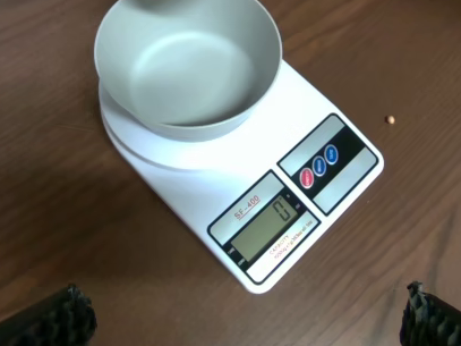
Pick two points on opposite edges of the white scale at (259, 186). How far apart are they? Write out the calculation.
Real size ≈ 15.0 cm
Opposite edges: (168, 204), (298, 74)
Apparent size = √((298 − 168)² + (204 − 74)²) = 184 px
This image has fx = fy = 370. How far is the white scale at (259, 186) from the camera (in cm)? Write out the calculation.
Depth = focal length × real size ÷ apparent size = 370 × 15.0 ÷ 184 = 30.2 cm
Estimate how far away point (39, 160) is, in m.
0.290
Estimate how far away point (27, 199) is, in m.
0.279
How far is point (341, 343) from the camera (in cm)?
26.3
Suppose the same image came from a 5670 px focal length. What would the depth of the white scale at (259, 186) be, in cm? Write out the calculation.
Depth = focal length × real size ÷ apparent size = 5670 × 15.0 ÷ 184 = 462.2 cm
